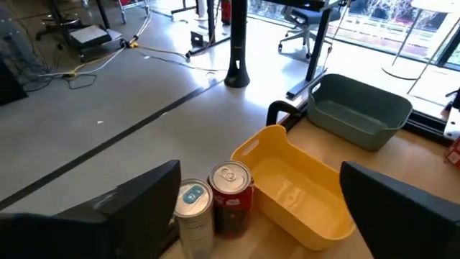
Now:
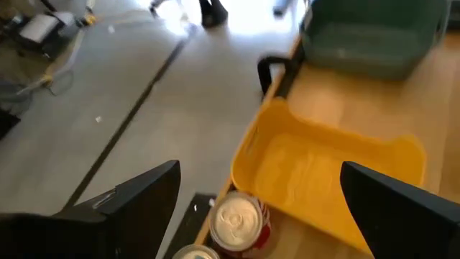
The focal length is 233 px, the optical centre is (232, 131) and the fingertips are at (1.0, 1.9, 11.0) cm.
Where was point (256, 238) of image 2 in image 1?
[241, 191]
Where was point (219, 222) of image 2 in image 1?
[217, 174]
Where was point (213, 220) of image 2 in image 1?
[213, 172]
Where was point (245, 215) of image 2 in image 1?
[238, 176]
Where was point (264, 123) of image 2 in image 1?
[264, 139]
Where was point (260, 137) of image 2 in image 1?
[258, 147]
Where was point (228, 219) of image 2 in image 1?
[224, 174]
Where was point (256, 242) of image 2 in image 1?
[241, 193]
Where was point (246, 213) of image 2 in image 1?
[239, 175]
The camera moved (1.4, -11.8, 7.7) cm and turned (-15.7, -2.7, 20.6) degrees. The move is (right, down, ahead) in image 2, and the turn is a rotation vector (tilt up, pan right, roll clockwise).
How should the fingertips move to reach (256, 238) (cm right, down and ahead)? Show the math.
Match in image 1: (241, 191)
Lens distortion: small
With the camera's turn undone = (241, 191) rotated by (15.7, 2.7, -20.6) degrees = (260, 119)
Shift in y = 119 - 238 = -119 px
Pixels from centre = 119 - 131 = -12 px
Depth = (focal length * move down - pixels from centre * move ahead) / shift = (233 * (-11.8) - (-12) * 7.7) / (-119) = (-2749.4 - (-92.4)) / (-119) = -2657 / (-119) = 22.3 cm
Right of the camera = (x - centre x) * depth / focal length = (256 - 232) * 22.3 / 233 = 2.3 cm
Down from the camera = (y - centre y) * depth / focal length = (238 - 131) * 22.3 / 233 = 10.2 cm
Offset = (right, down, depth) - fingertips = (2.3, 10.2, 22.3) - (1.0, 1.9, 11.0) = (1.3, 8.3, 11.3) cm
Between the fingers? no
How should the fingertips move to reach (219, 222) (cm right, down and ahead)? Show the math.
Match in image 1: (217, 174)
Lens distortion: small
With the camera's turn undone = (217, 174) rotated by (15.7, 2.7, -20.6) degrees = (232, 111)
Shift in y = 111 - 222 = -111 px
Pixels from centre = 111 - 131 = -20 px
Depth = (focal length * move down - pixels from centre * move ahead) / shift = (233 * (-11.8) - (-20) * 7.7) / (-111) = (-2749.4 - (-154)) / (-111) = -2595.4 / (-111) = 23.4 cm
Right of the camera = (x - centre x) * depth / focal length = (219 - 232) * 23.4 / 233 = -1.3 cm
Down from the camera = (y - centre y) * depth / focal length = (222 - 131) * 23.4 / 233 = 9.1 cm
Offset = (right, down, depth) - fingertips = (-1.3, 9.1, 23.4) - (1.0, 1.9, 11.0) = (-2.3, 7.2, 12.4) cm
Between the fingers? no
